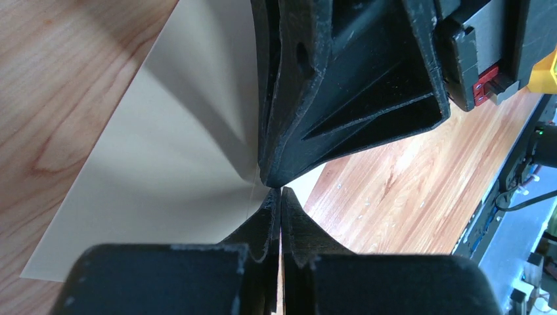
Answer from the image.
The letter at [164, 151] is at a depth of 4.5 inches.
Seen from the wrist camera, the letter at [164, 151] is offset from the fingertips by 1.8 inches left.
